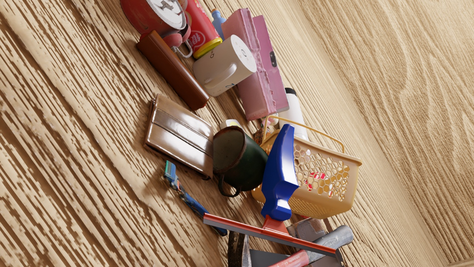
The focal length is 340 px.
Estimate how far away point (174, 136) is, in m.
0.493
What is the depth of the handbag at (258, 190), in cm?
72.0
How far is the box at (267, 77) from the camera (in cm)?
75.9
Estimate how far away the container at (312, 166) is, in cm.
65.1
